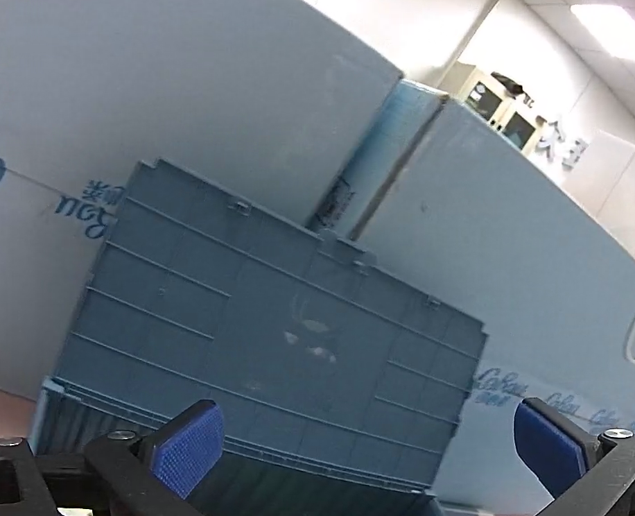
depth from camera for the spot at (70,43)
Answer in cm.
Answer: Estimated at 20.4 cm.
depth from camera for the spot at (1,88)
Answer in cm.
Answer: Estimated at 20.2 cm.
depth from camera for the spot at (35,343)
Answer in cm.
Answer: Estimated at 26.7 cm.
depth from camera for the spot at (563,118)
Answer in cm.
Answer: Estimated at 404.7 cm.
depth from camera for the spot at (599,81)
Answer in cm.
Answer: Estimated at 399.5 cm.
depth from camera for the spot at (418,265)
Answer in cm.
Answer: Estimated at 28.5 cm.
